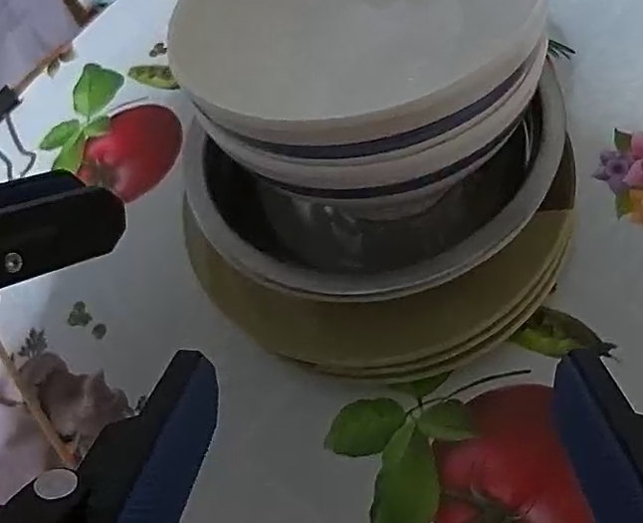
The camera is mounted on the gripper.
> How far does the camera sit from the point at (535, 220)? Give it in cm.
19.6 cm
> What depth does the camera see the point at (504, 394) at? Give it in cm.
20.5 cm
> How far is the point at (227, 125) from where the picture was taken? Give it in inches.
5.9 in
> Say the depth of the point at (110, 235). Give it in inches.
6.4 in
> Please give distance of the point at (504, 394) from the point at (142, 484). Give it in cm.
14.9 cm
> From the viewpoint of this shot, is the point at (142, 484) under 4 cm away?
no
